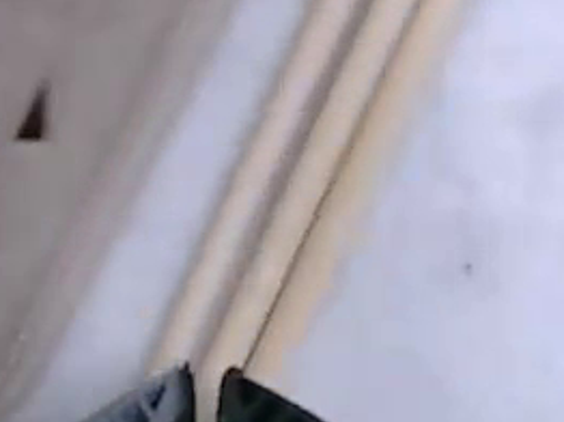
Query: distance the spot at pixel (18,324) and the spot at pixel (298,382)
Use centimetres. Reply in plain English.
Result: From the spot at pixel (18,324) to the spot at pixel (298,382) it is 4.3cm.
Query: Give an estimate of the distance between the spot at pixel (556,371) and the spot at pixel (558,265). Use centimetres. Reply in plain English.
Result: The vector from the spot at pixel (556,371) to the spot at pixel (558,265) has a length of 1.5cm.
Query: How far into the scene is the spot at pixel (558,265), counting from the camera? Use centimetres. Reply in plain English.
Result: Seen from the camera, the spot at pixel (558,265) lies at a depth of 13.6cm.
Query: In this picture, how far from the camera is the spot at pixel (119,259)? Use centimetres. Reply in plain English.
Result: The spot at pixel (119,259) sits 15.1cm from the camera.
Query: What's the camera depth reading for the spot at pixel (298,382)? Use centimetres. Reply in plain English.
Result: The estimated depth of the spot at pixel (298,382) from the camera is 14.5cm.
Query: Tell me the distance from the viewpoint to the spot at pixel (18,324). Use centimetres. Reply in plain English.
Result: The camera depth at the spot at pixel (18,324) is 14.7cm.
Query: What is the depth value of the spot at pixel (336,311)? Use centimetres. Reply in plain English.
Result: From the viewpoint of this photo, the spot at pixel (336,311) is 14.3cm away.
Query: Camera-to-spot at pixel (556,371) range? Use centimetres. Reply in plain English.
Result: Looking through the camera, the spot at pixel (556,371) is about 13.8cm away.
